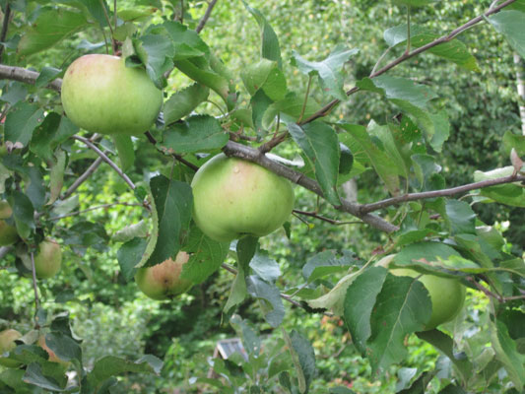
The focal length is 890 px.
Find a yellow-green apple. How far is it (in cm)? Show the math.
Pixel: (239, 199)
Opposite edges: (193, 193), (293, 205)
Size in the image = √((293 - 193)² + (205 - 193)²) = 101 px
True size ≈ 8.0 cm
Distance = focal length × true size / size in the image = 890 × 8.0 / 101 = 70.5 cm
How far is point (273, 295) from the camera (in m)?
0.896
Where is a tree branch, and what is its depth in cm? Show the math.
Pixel: (303, 182)
Opposite edges: (229, 143), (396, 229)
Size in the image = √((396 - 229)² + (229 - 143)²) = 188 px
True size ≈ 15.2 cm
Distance = focal length × true size / size in the image = 890 × 15.2 / 188 = 72.0 cm
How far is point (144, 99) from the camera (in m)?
0.683
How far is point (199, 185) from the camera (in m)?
0.728
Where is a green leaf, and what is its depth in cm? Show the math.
Pixel: (396, 319)
Opposite edges: (375, 369), (413, 279)
Size in the image = √((413 - 375)² + (369 - 279)²) = 98 px
True size ≈ 7.4 cm
Distance = focal length × true size / size in the image = 890 × 7.4 / 98 = 67.2 cm
